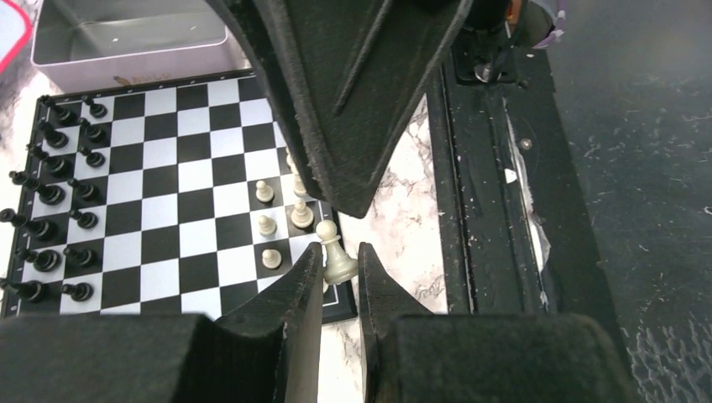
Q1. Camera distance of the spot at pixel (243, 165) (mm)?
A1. Roughly 347mm

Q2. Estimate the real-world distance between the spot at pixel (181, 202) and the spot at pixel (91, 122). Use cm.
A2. Roughly 13.7cm

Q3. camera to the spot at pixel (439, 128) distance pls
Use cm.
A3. Roughly 39.4cm

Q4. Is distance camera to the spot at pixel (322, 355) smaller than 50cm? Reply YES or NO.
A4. YES

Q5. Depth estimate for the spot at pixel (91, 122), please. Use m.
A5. Roughly 0.362m

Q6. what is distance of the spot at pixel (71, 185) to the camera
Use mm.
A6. Roughly 327mm

